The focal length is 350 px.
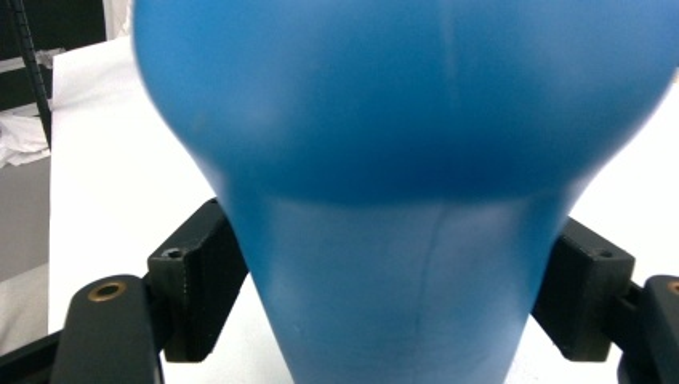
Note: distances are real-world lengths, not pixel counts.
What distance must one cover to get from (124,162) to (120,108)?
0.11m

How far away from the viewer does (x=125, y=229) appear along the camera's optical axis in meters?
0.24

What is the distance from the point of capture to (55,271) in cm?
21.5

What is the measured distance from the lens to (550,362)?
15.3cm

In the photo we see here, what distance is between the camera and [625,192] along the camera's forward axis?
22.1 centimetres

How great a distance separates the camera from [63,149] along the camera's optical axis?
320mm

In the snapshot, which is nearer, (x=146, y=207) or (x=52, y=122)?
(x=146, y=207)

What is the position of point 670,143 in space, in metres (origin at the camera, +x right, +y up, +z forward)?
(0.242, 0.035, 0.252)

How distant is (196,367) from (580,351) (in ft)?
0.52

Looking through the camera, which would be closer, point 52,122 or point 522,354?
point 522,354

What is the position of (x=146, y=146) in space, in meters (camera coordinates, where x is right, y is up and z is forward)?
(-0.173, 0.041, 0.312)

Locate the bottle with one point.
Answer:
[401, 280]

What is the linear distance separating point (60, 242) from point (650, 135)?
432 mm

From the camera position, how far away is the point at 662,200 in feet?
0.70

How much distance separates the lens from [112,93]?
0.40 metres

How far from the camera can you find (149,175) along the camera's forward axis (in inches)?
11.00

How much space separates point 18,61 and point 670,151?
6.700 feet

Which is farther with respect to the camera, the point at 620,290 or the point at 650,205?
the point at 650,205
